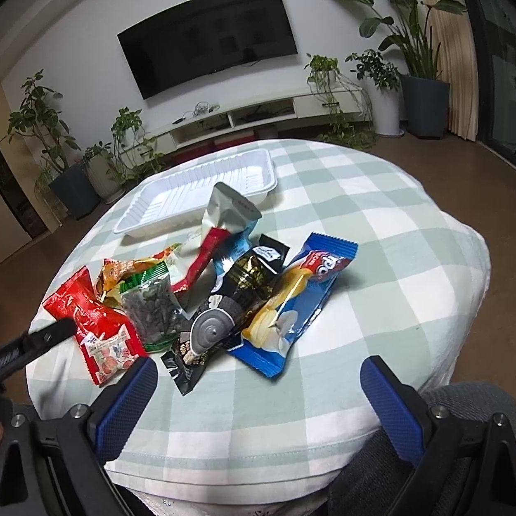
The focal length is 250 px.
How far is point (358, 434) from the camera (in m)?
0.14
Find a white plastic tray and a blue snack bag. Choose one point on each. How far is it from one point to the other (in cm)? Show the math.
White plastic tray: pixel (175, 198), depth ≈ 46.4 cm
Blue snack bag: pixel (303, 287), depth ≈ 20.5 cm
Offset in the image plane ≈ 26.7 cm
Depth offset = 46.4 - 20.5 = 25.9 cm
Total distance = √(offset in the image plane² + depth offset²) = √(26.7² + 25.9²) = 37.2 cm
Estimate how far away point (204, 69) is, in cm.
151.3
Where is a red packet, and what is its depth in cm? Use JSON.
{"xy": [108, 342], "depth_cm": 21.5}
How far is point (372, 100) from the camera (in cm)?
144.9
